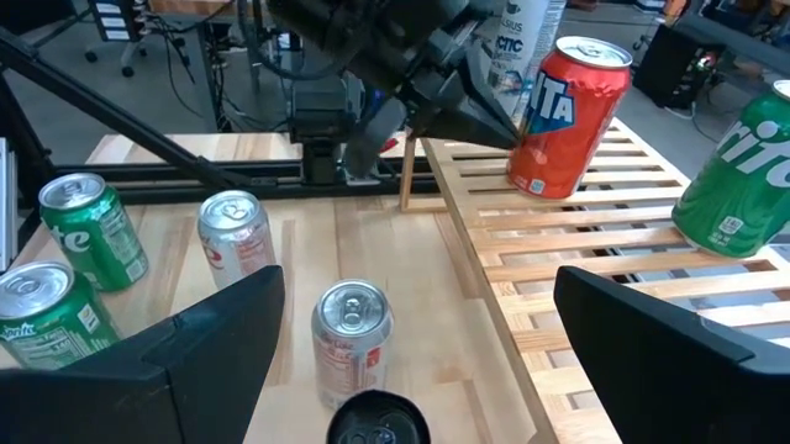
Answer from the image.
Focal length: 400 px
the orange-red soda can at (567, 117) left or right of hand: right
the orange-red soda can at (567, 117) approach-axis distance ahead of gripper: 208 millimeters
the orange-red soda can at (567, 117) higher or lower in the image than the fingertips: higher
